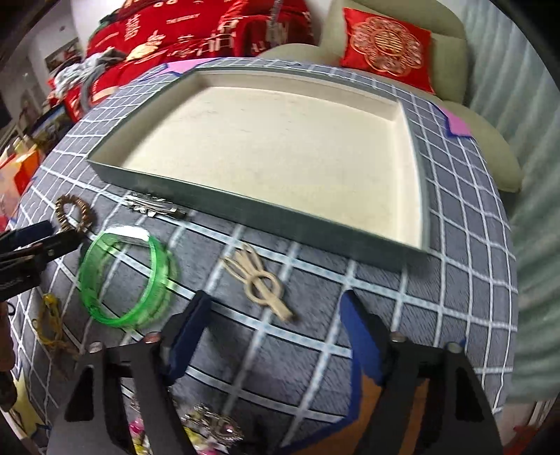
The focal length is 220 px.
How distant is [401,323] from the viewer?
114mm

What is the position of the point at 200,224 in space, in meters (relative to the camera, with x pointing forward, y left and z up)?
(0.146, 0.052, 0.011)

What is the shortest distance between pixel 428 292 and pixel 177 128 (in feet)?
0.923

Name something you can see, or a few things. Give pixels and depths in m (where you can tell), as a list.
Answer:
- green bangle (128,277)
- beige hair clip (257,280): 0.126 m
- empty tray (280,140): 0.183 m

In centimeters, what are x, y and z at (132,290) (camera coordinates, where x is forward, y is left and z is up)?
(12.3, 9.8, -3.5)

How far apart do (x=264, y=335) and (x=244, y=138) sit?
167 mm

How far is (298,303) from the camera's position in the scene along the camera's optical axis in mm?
122

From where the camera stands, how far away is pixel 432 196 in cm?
16.2

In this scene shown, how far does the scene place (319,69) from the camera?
294 mm

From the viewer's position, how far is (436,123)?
237mm

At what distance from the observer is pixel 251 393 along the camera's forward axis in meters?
0.097

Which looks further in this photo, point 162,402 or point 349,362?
point 349,362

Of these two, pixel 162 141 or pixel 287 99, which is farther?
pixel 287 99

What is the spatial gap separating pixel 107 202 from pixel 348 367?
0.235m

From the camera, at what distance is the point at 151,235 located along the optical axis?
0.129 meters

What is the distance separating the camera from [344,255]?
0.438 feet

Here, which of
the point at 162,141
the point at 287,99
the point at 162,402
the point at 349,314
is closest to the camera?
the point at 162,402

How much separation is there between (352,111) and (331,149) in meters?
0.094
